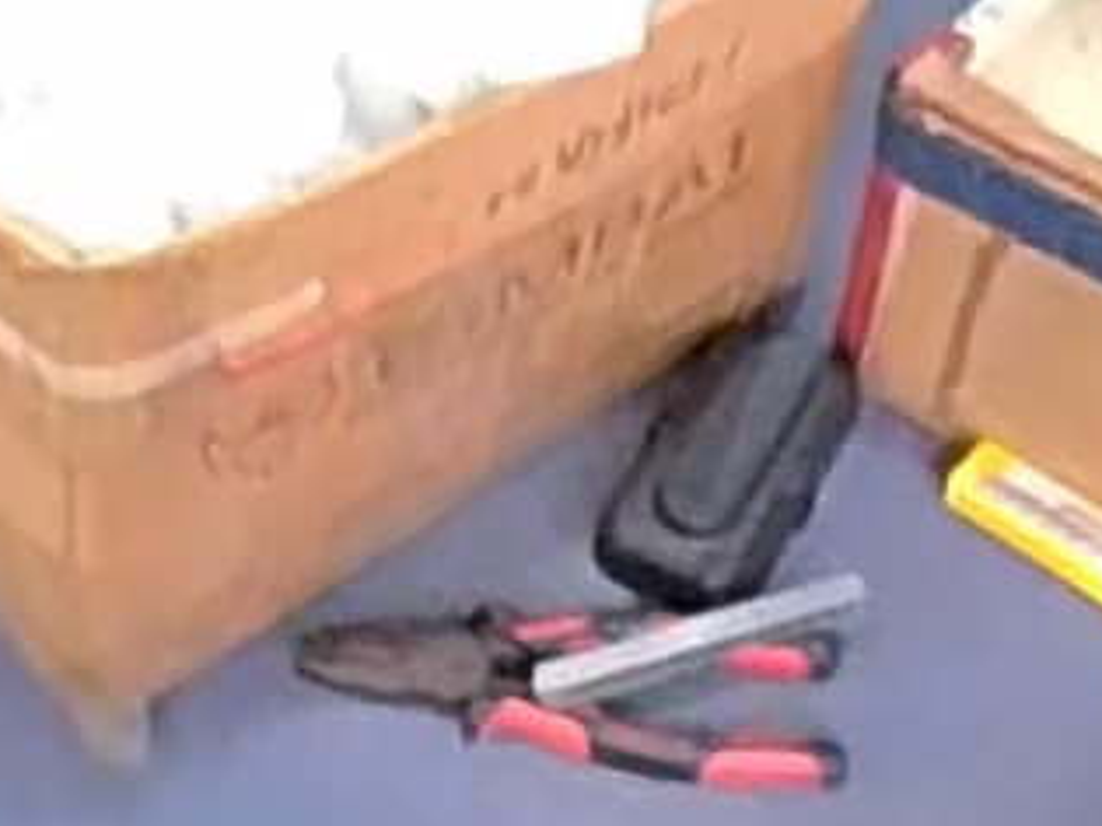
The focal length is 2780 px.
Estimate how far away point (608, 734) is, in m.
0.806
